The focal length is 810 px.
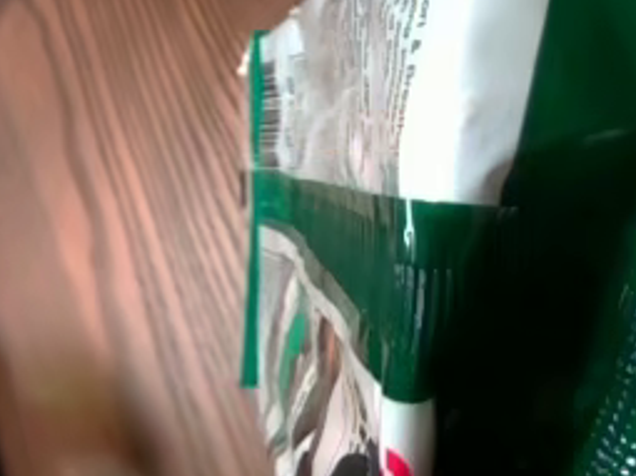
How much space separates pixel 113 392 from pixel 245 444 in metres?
0.085

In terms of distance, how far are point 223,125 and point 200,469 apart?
15.4cm

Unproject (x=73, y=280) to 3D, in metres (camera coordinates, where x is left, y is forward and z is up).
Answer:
(0.123, 0.430, -0.021)

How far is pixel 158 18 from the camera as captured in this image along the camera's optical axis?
42.7cm

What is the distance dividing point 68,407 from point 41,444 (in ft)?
0.082

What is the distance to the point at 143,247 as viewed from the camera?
402 millimetres

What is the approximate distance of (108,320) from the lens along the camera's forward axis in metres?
0.409

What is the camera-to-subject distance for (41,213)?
456 mm

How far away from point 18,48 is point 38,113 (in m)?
0.053

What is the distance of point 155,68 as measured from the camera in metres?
0.422

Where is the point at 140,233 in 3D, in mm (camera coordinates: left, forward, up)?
(84, 405, 3)

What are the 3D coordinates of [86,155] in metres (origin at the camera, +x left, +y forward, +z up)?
(0.121, 0.442, 0.044)

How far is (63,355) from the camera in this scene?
42.3 centimetres

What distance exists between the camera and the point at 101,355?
40.7 centimetres

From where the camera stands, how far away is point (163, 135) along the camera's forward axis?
0.409 metres

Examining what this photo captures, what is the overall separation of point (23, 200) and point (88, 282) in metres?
0.079

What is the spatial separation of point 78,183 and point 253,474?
7.48 inches

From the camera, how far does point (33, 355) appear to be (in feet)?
1.437
